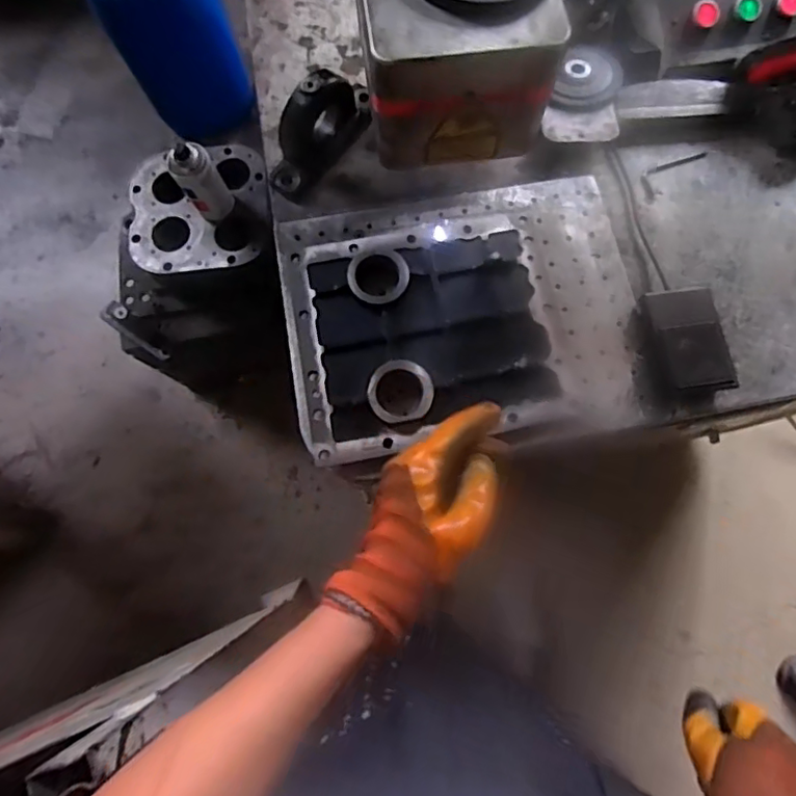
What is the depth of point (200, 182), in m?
0.88
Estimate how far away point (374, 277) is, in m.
0.56
